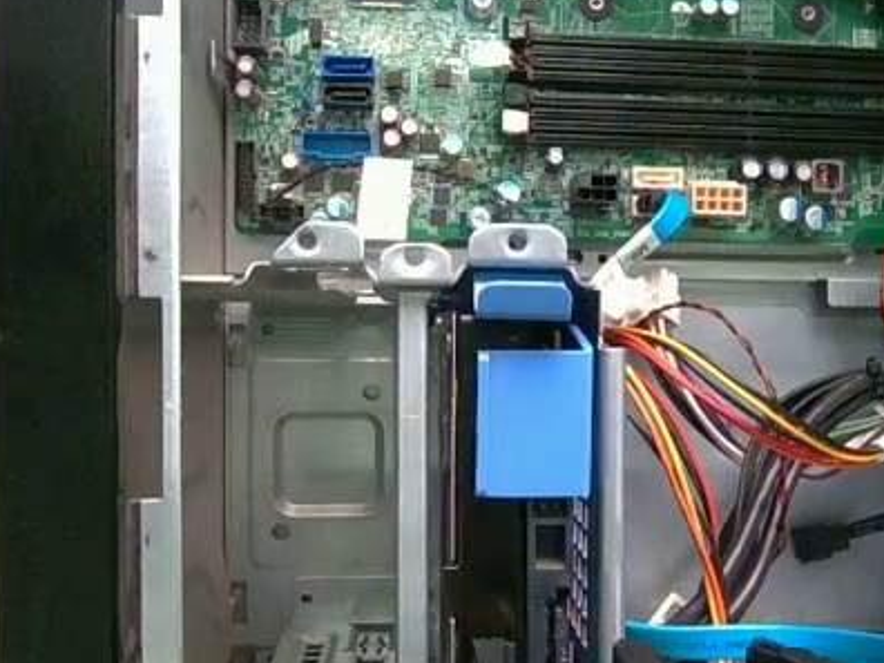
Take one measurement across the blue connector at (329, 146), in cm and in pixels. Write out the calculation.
True size ≈ 2.3 cm
Endpoints: (300, 146), (371, 146)
Size in the image = 371 − 300 = 71 px
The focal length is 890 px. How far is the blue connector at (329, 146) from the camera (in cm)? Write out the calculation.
Depth = focal length × true size ÷ size in the image = 890 × 2.3 ÷ 71 = 28.8 cm
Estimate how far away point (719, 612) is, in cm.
24.2
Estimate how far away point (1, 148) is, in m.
0.130
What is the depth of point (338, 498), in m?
0.303
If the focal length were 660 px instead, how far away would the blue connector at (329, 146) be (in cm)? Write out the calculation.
Depth = focal length × true size ÷ size in the image = 660 × 2.3 ÷ 71 = 21.4 cm
